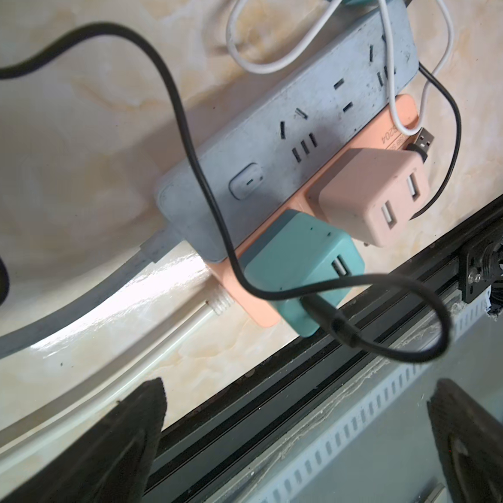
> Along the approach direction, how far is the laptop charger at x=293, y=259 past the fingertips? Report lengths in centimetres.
Roughly 4.0 centimetres.
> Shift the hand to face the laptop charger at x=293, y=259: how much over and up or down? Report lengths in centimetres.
Adjust 0.1 centimetres right and 2.7 centimetres up.
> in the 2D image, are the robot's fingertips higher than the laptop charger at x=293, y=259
No.
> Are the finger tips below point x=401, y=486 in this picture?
No.
